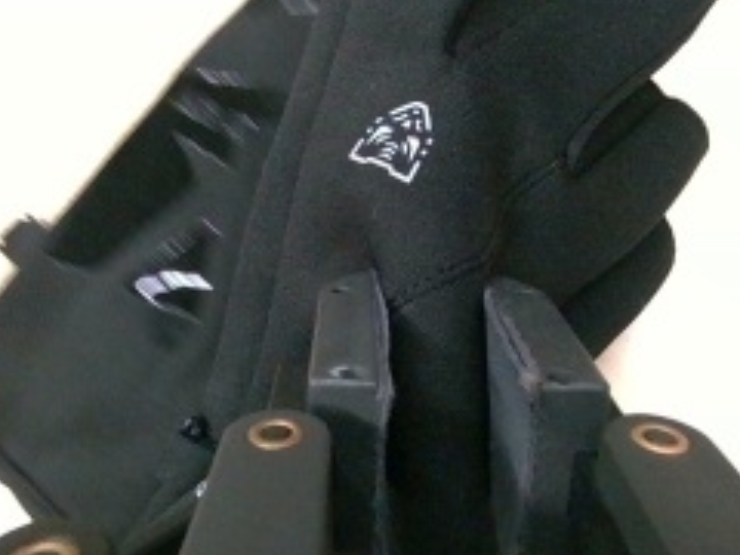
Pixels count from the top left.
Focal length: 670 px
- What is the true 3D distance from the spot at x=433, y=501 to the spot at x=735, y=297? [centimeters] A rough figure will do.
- 11 centimeters
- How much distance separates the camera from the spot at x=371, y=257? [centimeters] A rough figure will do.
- 9 centimeters
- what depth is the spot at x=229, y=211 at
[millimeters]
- 178 millimeters
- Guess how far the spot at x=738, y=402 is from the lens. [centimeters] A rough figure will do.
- 15 centimeters
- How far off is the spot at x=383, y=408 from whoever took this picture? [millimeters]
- 72 millimeters
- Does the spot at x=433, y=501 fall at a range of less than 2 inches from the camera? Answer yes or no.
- no
